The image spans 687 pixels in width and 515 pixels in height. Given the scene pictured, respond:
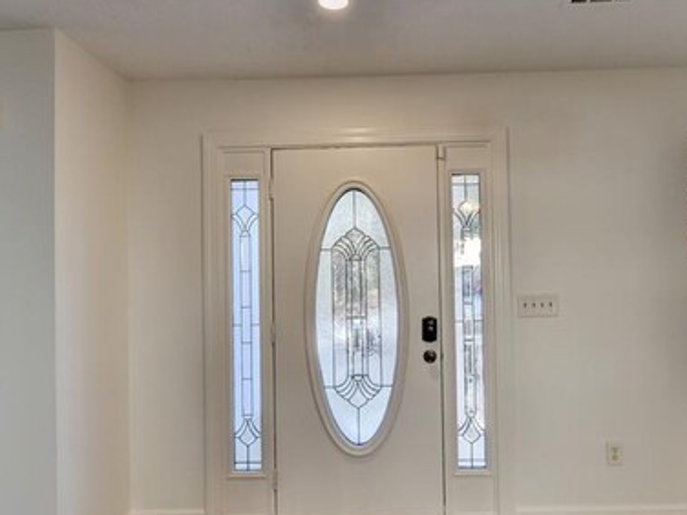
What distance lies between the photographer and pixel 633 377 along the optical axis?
118 inches

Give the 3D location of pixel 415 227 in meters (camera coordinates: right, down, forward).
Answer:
(0.39, -0.16, 3.10)

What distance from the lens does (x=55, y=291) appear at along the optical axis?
100 inches

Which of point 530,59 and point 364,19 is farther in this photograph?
point 530,59

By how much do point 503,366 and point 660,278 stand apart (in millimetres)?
965

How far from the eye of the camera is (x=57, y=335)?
8.39 ft

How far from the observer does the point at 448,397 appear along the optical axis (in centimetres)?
305

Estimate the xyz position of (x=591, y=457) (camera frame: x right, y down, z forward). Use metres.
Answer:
(1.32, 1.06, 2.99)

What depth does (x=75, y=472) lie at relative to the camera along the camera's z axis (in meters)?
2.66

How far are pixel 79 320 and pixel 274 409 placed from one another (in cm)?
107

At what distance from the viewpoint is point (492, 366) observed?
9.94 feet

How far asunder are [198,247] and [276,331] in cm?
63

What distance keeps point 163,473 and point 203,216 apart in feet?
4.63

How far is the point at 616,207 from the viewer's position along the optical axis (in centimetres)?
303

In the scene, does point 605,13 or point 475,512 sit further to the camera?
point 475,512

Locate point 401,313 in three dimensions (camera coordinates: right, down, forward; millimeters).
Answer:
(315, 302, 3096)

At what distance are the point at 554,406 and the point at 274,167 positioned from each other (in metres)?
1.98

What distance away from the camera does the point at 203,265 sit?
10.5 ft

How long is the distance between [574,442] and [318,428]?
137cm

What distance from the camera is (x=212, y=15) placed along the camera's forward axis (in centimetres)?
246
